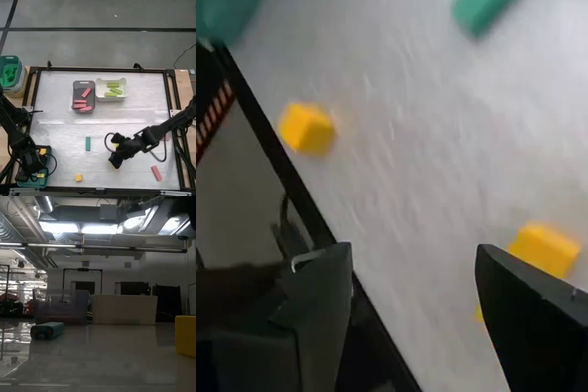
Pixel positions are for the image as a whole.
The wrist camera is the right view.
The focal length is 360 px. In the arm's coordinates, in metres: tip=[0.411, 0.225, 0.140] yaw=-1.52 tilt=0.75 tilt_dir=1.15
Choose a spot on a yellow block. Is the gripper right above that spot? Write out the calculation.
Yellow block: pixel (542, 249)
Going straight down, the gripper lands at: (544, 218)
Error right in the picture ~ 0.007 m
Error up in the picture ~ -0.013 m
Picture right, in the arm's axes = (cos(yaw), sin(yaw)) = (cos(-1.52), sin(-1.52)) = (0.051, -0.999)
Picture up, in the arm's axes = (-sin(yaw), cos(yaw)) = (0.999, 0.051)
Move = error right * picture right + error up * picture up = 0.007 * (0.051, -0.999) + (-0.013) * (0.999, 0.051) = (-0.013, -0.008) m
New position = tip + move = (0.411, 0.225) + (-0.013, -0.008) = (0.398, 0.217) m
Distance to move = sqrt((-0.013)**2 + (-0.008)**2) = 0.015 m
Lined up (within 0.02 m)? 0.015 < 0.02, so yes
